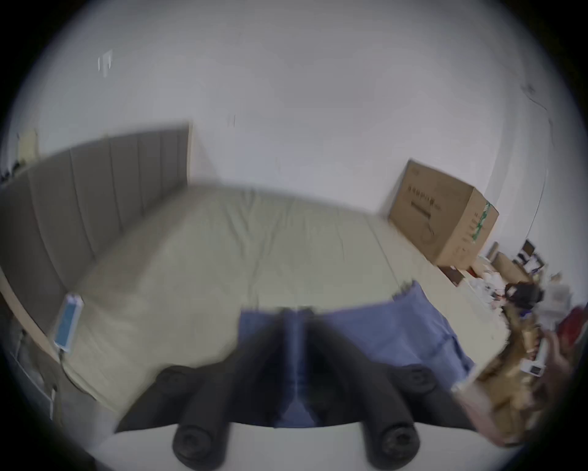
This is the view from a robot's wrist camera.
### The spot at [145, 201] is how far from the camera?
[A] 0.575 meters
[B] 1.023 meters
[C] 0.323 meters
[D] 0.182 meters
A

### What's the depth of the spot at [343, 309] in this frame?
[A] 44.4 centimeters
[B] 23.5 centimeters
A

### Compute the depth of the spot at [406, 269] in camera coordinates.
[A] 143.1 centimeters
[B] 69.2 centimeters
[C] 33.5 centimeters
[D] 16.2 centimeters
B

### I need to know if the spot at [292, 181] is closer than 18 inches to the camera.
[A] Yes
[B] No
B

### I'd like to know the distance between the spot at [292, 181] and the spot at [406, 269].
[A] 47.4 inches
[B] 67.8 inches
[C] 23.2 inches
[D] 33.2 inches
D

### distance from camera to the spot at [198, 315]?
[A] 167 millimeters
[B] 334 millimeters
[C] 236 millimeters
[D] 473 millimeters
B

